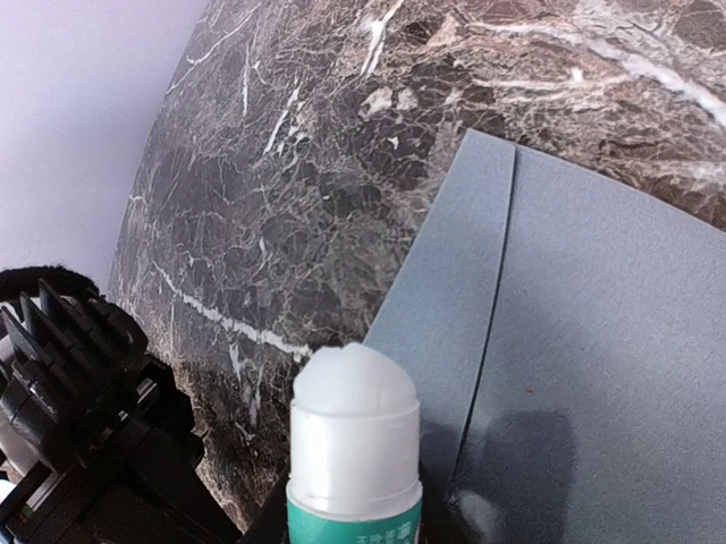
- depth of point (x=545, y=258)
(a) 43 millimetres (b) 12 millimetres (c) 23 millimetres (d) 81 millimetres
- d
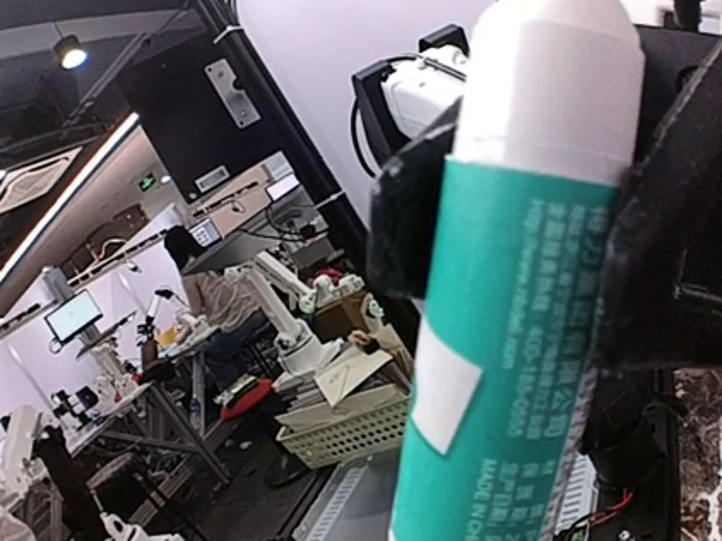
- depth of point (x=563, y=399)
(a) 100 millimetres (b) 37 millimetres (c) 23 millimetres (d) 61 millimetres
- d
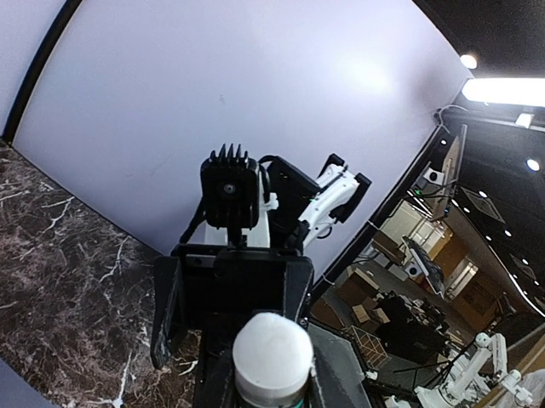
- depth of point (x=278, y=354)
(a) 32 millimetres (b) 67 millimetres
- b
